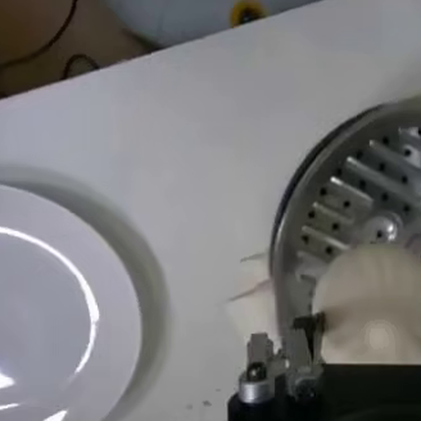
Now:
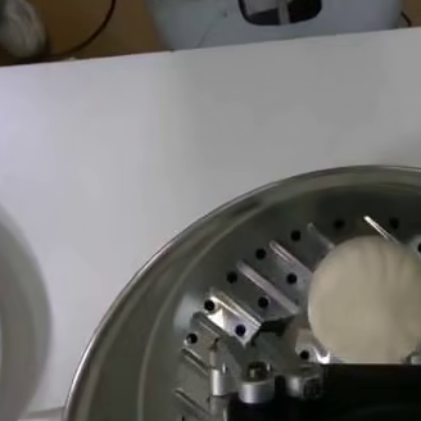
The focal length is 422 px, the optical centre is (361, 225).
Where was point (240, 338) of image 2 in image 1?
[338, 231]
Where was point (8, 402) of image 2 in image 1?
[150, 337]
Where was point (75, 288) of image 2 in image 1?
[175, 243]
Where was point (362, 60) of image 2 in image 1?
[351, 17]
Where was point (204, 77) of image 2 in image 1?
[233, 55]
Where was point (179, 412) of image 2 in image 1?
[309, 288]
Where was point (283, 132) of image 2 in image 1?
[303, 87]
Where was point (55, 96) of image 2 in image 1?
[120, 96]
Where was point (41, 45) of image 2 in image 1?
out of view
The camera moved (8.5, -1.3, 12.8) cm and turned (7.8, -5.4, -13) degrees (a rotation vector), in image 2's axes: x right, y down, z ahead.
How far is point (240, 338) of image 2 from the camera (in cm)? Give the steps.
In image 1: (338, 231)
Lens distortion: small
Without the rotation = (338, 231) rotated by (-7.8, 5.4, 13) degrees = (370, 288)
Disparity in x = 370 - 240 = 130 px
Pixels from centre = 370 - 361 = 9 px
Depth = (focal length * move right - pixels from centre * move ahead) / disparity = (422 * 8.5 - 9 * 12.8) / 130 = (3587 - 115.2) / 130 = 3471.8 / 130 = 26.7 cm
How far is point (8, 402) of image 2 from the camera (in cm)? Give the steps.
In image 1: (150, 337)
Lens distortion: too large to triangulate
Depth ~ 38.6 cm
